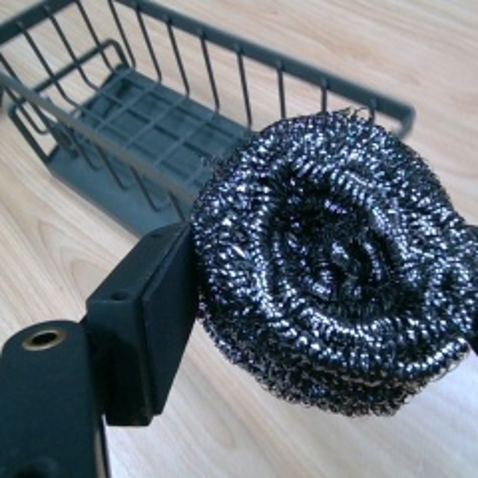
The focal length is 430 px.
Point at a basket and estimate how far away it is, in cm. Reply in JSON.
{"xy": [142, 90], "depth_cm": 32.4}
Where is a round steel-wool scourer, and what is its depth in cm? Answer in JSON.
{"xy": [345, 265], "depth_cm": 8.4}
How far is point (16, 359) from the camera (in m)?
0.06
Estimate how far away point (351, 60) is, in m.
0.36
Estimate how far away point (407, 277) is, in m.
0.08
